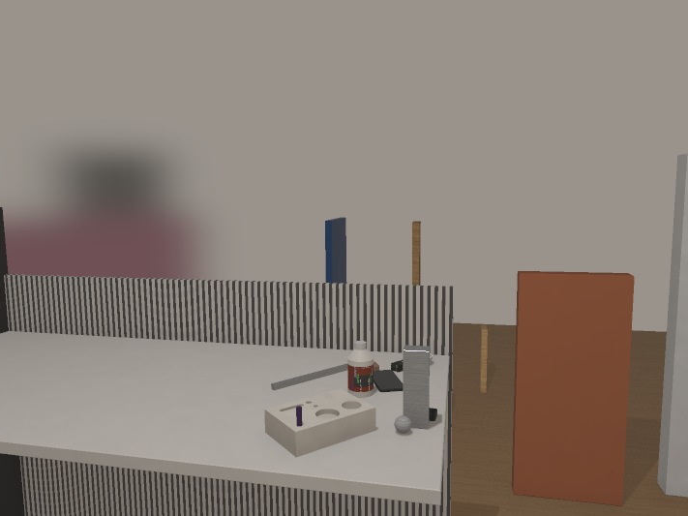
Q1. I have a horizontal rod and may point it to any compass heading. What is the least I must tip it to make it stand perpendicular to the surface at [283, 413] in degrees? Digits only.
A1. 88

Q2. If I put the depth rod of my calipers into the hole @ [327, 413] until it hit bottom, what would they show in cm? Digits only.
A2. 1.2

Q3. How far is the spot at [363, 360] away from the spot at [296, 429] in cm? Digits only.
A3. 33.0

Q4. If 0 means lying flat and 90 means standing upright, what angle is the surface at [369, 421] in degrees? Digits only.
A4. 90

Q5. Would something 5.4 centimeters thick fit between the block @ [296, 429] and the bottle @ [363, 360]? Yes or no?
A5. Yes.

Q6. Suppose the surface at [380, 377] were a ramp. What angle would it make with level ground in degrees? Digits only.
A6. 0

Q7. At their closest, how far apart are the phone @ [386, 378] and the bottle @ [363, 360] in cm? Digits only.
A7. 1.5

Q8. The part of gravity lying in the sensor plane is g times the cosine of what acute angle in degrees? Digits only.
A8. 7

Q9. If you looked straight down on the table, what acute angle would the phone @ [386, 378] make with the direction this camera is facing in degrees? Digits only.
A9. 10

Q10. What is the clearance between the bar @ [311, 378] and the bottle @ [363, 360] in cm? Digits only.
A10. 12.7

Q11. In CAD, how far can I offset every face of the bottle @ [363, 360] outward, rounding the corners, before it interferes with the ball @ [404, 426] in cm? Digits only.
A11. 19.3

